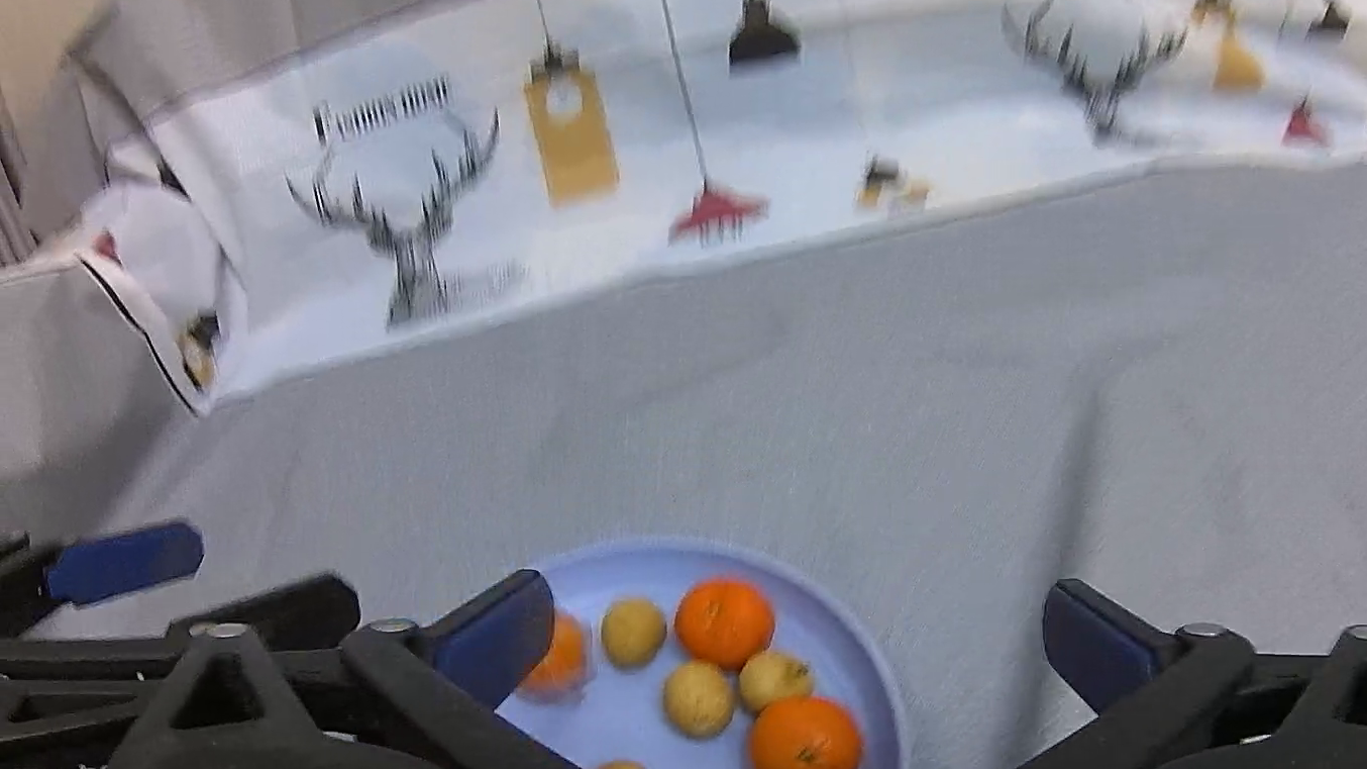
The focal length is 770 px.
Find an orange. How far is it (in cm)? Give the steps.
Position in the image: (725, 617)
Edge pixels: (688, 652), (759, 591)
Size in the image = √((759 - 688)² + (652 - 591)²) = 94 px
True size ≈ 3.6 cm
Distance from the camera = focal length · true size / size in the image = 770 · 3.6 / 94 = 29.5 cm
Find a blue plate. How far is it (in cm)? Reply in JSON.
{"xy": [618, 717], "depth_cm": 27.8}
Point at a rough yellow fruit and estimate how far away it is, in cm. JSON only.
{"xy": [697, 695], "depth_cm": 26.3}
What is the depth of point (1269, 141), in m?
0.634
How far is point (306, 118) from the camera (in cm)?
51.6
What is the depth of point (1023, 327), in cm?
44.3
